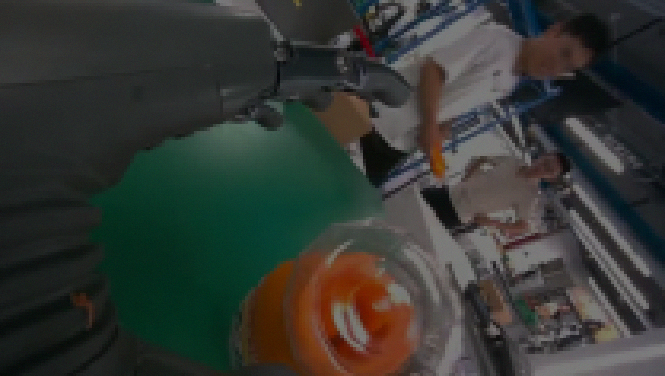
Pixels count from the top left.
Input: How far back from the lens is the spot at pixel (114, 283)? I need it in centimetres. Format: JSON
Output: {"result_cm": 28.7}
